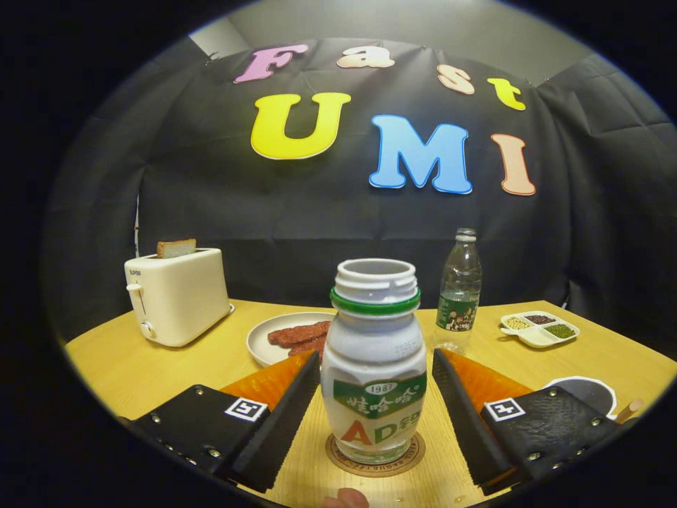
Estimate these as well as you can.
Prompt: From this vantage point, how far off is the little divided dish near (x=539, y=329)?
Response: About 29.9cm.

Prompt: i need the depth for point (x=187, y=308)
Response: About 29.5cm.

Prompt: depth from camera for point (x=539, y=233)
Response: About 64.6cm.

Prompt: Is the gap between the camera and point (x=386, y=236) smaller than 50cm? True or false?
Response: False.

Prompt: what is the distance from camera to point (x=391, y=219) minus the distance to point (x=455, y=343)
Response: About 36.8cm.

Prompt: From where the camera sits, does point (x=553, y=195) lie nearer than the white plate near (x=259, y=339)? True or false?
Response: False.

